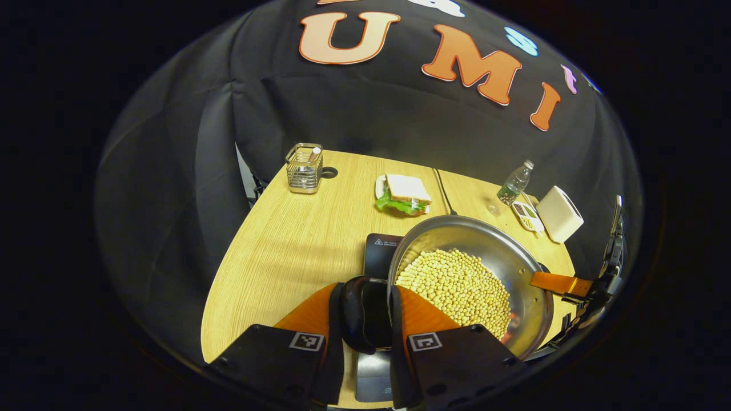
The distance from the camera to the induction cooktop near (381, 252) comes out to twenty-eight centimetres.
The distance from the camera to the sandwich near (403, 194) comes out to forty-one centimetres.
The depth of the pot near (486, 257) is twenty-four centimetres.
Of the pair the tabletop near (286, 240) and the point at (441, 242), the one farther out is the tabletop near (286, 240).
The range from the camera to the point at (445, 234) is twenty-three centimetres.
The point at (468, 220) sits twenty-three centimetres from the camera.
